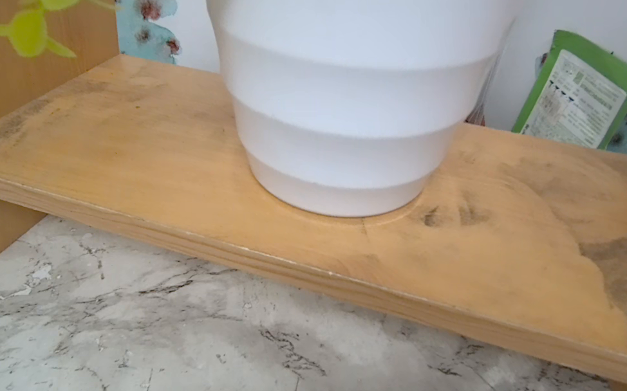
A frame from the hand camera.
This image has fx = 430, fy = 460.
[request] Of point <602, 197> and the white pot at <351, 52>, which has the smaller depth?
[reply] The white pot at <351, 52>.
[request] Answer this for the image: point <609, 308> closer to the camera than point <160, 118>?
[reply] Yes.
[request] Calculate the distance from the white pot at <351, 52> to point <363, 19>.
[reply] 0.010 m.
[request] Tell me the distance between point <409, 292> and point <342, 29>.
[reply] 0.090 m.
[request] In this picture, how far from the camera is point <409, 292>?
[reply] 0.163 m.
